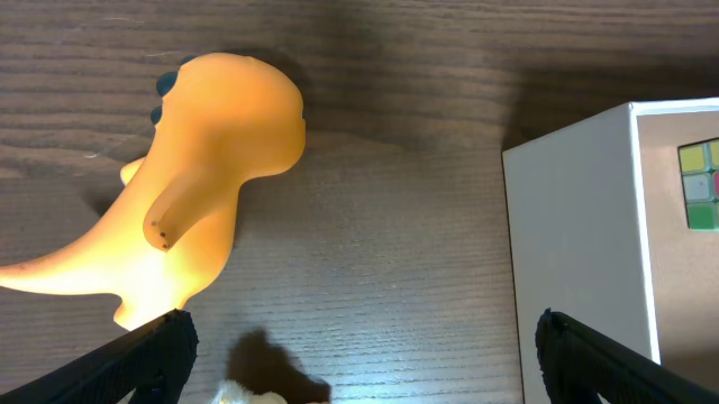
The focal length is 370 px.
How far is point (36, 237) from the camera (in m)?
0.205
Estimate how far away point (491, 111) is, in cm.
23.7
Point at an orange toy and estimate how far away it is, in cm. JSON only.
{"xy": [163, 211], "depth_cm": 13.5}
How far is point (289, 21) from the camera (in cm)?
22.7
